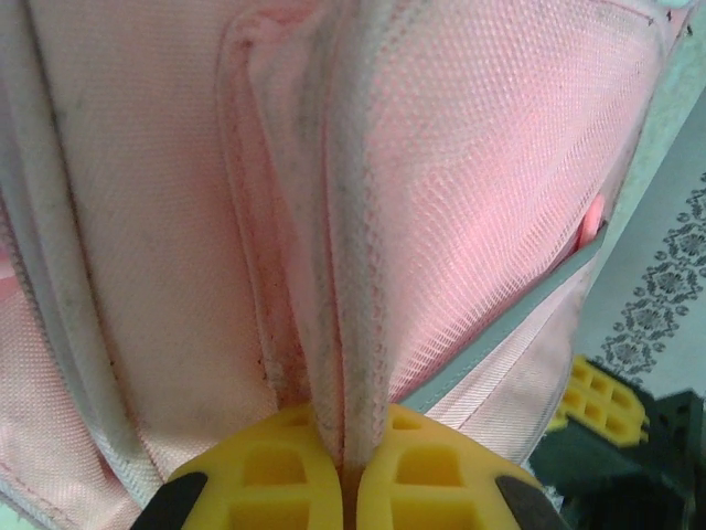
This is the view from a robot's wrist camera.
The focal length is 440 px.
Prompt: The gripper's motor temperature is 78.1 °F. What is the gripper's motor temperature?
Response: 78.1 °F

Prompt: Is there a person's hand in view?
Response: No, there's no hand in view.

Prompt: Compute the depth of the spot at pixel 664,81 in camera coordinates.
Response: roughly 437 mm

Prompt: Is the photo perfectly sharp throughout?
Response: No, it looks somewhat soft and grainy, with blur in places.

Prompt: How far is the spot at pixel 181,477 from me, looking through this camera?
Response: roughly 63 mm

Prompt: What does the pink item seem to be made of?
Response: It seems to be made of woven fabric with a mesh section.

